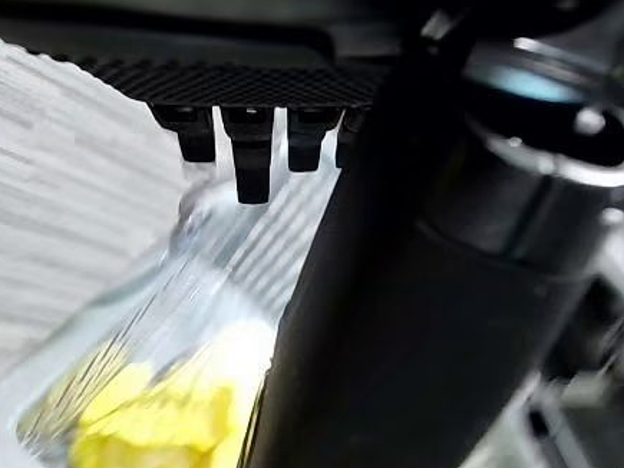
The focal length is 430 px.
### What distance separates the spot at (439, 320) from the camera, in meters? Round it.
0.06m.

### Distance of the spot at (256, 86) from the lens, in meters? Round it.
0.07m.

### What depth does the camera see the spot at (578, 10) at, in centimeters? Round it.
5cm.

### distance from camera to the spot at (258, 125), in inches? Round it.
5in.

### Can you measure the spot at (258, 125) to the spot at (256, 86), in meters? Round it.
0.05m.

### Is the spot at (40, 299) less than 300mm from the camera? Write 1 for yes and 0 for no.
0

